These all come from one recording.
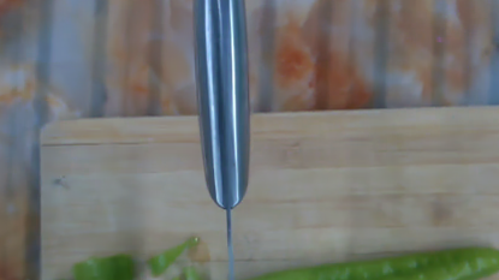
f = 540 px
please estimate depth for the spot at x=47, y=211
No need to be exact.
14 inches.
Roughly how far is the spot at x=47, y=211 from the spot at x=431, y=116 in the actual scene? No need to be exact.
I get 11 inches.
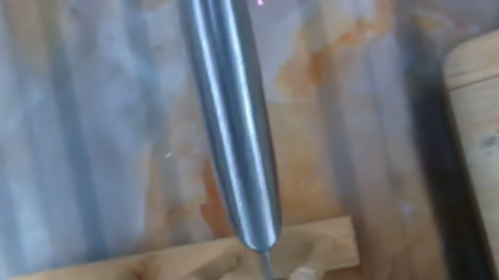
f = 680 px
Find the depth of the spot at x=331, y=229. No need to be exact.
11 inches or so.
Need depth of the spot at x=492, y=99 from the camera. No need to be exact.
Looks like 11 inches.
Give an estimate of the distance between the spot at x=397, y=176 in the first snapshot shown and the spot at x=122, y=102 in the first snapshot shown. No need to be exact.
Around 8 inches.
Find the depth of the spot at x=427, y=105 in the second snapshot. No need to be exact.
It's roughly 12 inches from the lens.
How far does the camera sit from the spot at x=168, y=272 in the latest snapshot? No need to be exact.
Maybe 12 inches.
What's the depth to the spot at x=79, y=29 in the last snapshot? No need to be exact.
About 13 inches.
